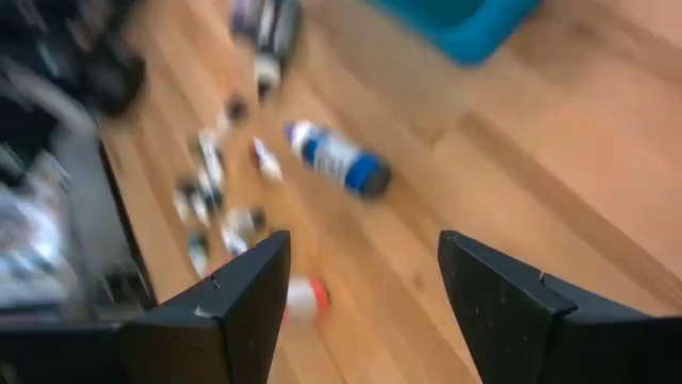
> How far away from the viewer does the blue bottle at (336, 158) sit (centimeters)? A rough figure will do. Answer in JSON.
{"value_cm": 29}
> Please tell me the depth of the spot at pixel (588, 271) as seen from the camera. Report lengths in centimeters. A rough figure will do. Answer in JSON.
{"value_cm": 21}
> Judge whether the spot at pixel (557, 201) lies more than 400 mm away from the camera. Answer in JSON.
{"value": false}
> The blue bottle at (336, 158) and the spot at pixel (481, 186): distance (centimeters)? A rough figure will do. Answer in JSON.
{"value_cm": 11}
